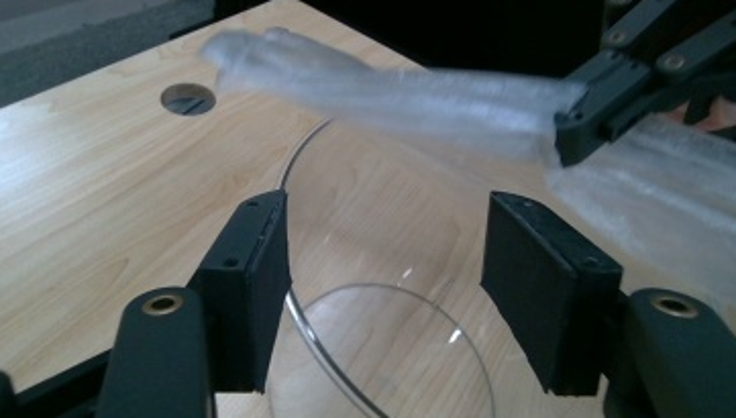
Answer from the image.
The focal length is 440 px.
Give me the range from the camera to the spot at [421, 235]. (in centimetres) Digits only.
36.4
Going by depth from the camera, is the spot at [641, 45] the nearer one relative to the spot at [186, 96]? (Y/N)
Y.
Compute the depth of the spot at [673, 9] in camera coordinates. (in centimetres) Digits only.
16.6
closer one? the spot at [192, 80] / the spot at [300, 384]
spot at [300, 384]
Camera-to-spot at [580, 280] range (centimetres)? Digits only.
6.9
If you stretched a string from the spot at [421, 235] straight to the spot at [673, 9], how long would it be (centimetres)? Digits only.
23.1
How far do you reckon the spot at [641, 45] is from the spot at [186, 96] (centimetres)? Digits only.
36.5
